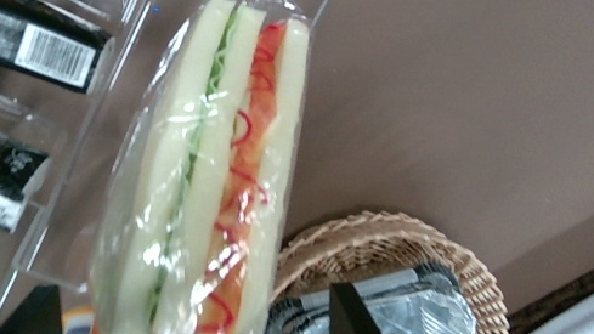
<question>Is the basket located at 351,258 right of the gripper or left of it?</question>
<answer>right</answer>
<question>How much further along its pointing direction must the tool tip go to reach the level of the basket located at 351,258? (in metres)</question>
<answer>0.259</answer>
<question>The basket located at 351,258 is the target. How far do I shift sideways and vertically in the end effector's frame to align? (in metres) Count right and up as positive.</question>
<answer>0.120, -0.099</answer>
